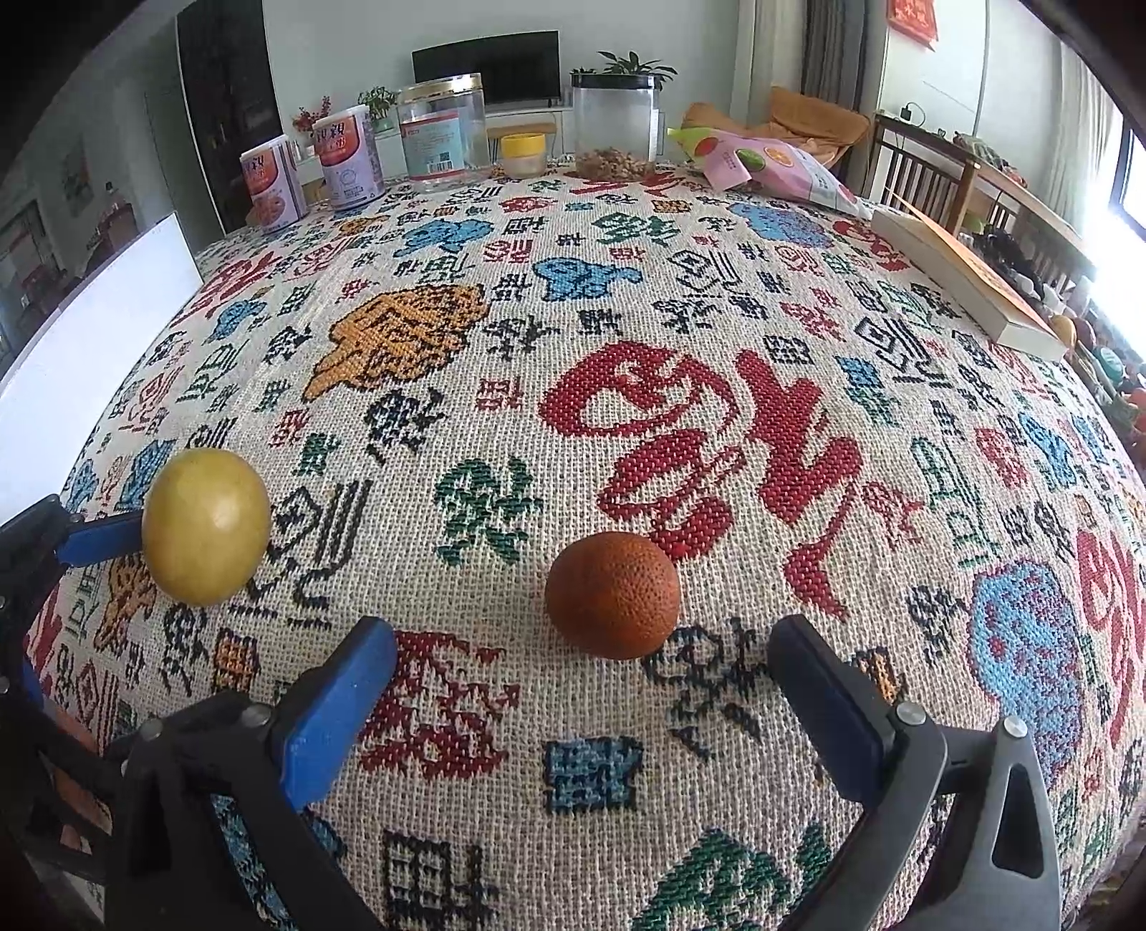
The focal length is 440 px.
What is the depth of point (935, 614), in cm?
10.9
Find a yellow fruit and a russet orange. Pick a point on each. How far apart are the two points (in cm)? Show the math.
Yellow fruit: at (206, 525), depth: about 9.6 cm
Russet orange: at (613, 595), depth: about 9.1 cm
Gap across the image: about 11.8 cm
Depth gap = 9.6 - 9.1 = 0.5 cm
Total distance = sqrt(gap across the image^2 + depth gap^2) = sqrt(11.8^2 + 0.5^2) = 11.8 cm
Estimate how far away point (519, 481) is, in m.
0.143
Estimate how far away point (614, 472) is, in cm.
14.5
